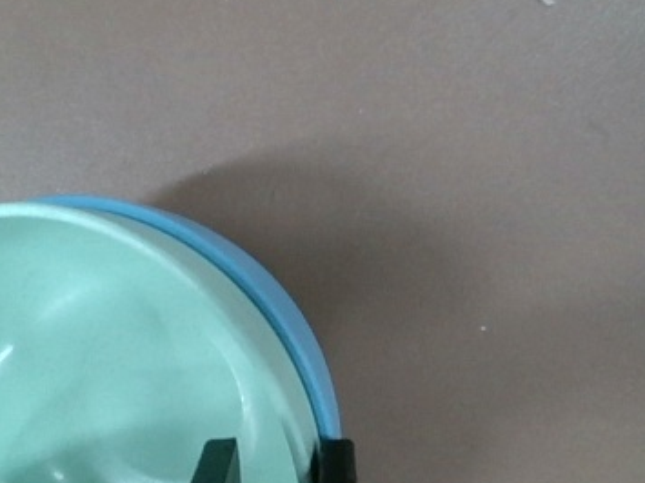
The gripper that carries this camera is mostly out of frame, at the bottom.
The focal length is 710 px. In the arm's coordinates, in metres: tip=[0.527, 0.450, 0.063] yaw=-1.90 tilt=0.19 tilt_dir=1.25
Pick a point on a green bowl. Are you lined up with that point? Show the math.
Green bowl: pixel (46, 360)
Going straight down, the gripper lands at: (323, 388)
Offset right in the image ≈ -0.078 m
Offset up in the image ≈ 0.015 m
Image right, in the arm's axes = (cos(yaw), sin(yaw)) = (cos(-1.90), sin(-1.90)) = (-0.323, -0.946)
Image up, in the arm's axes = (-sin(yaw), cos(yaw)) = (0.946, -0.323)
Move = offset right × image right + offset up × image up = -0.078 × (-0.323, -0.946) + 0.015 × (0.946, -0.323) = (0.039, 0.069) m
Target = tip + move = (0.527, 0.450) + (0.039, 0.069) = (0.566, 0.519) m
Length of the move = √(0.039² + 0.069²) = 0.079 m
Lined up (within 0.02 m)? 0.079 ≥ 0.02, so no
